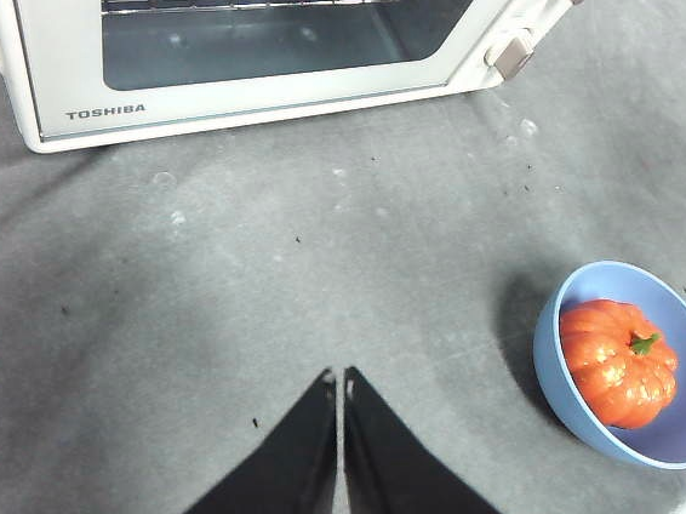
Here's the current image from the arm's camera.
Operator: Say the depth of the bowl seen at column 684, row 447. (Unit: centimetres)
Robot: 34.7 cm
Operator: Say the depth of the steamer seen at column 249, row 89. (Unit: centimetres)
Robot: 34.1 cm
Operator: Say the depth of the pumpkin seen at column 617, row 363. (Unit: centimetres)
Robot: 34.6 cm
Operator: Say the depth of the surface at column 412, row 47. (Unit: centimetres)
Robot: 42.8 cm
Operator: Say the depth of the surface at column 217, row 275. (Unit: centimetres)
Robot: 34.3 cm
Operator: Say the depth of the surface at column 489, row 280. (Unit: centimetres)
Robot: 41.5 cm
